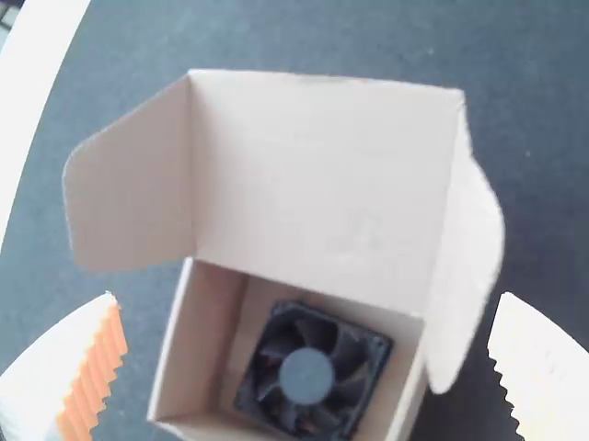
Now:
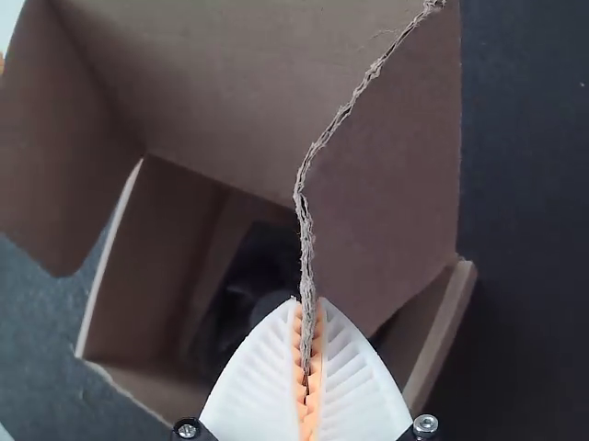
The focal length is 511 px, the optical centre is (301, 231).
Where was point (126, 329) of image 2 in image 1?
[185, 390]
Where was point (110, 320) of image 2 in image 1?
[174, 385]
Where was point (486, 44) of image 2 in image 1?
hidden
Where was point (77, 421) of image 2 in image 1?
out of view
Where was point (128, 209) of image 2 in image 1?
[183, 302]
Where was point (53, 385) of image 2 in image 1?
out of view
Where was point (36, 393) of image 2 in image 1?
out of view
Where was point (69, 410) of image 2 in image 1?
out of view
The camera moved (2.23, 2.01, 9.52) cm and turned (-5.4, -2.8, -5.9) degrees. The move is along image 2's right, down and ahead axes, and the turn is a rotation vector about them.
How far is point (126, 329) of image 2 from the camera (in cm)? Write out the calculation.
Match in image 1: (185, 390)
Lens distortion: too large to triangulate
Depth by eye: about 27.4 cm
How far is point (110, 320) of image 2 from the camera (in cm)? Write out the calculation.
Match in image 1: (174, 385)
Lens distortion: too large to triangulate
Depth by eye: about 26.2 cm
